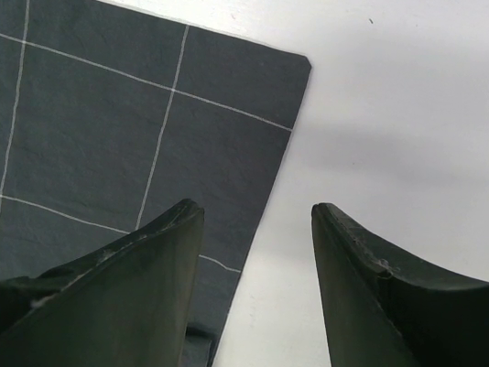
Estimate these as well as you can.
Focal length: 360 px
Need the left-right offset of the fabric near (x=114, y=113) wrt the fingertips. [mm] A rough figure will do. Digits only. Use signs: + is right. -87
How deep is the fabric near (x=114, y=113) relative to the fingertips, in the gripper's pointing direction (mm)? A rough figure will do. Digits only. 80
